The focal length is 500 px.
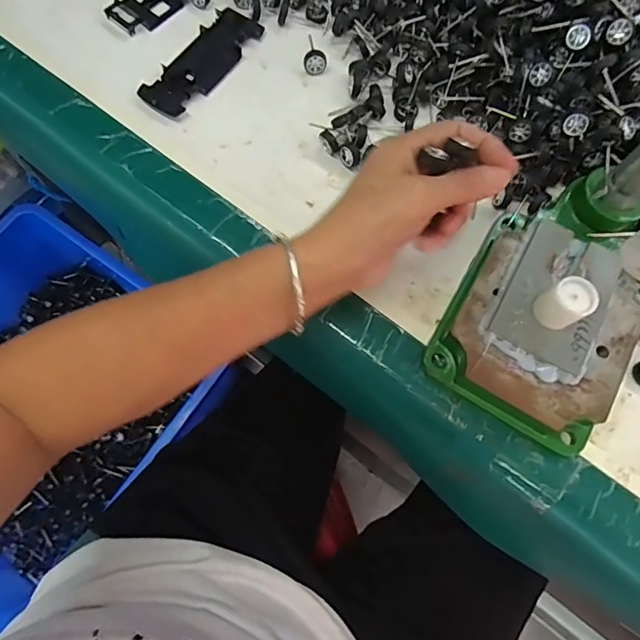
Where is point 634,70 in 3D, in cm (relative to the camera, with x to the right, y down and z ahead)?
(23.2, -18.5, 36.0)

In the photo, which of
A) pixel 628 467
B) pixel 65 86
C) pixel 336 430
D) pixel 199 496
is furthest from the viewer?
pixel 336 430

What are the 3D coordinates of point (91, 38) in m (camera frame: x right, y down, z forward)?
(-0.207, -0.256, 0.427)

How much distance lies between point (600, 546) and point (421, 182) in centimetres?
26.2

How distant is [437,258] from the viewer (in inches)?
15.13

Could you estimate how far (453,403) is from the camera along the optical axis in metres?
0.351

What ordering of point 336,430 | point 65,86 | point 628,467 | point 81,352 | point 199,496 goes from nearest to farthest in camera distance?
1. point 81,352
2. point 628,467
3. point 65,86
4. point 199,496
5. point 336,430

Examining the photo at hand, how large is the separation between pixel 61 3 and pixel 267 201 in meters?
0.294

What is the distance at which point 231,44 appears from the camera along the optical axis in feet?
1.386

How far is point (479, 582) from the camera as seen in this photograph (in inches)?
21.67

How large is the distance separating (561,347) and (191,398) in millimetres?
588

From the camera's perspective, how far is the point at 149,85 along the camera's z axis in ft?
1.329

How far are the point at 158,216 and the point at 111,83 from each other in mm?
127

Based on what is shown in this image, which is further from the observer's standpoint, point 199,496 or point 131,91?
point 199,496

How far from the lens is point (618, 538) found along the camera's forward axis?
0.333m

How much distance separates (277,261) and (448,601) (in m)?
0.448

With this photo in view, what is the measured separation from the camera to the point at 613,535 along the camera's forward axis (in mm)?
334

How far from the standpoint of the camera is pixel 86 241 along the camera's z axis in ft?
3.311

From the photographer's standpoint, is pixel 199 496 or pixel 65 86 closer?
pixel 65 86

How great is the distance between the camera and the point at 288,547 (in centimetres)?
54.1

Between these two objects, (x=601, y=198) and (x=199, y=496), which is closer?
(x=601, y=198)

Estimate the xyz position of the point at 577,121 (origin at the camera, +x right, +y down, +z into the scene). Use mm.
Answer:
(187, -145, 356)

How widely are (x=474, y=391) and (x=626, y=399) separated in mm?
114
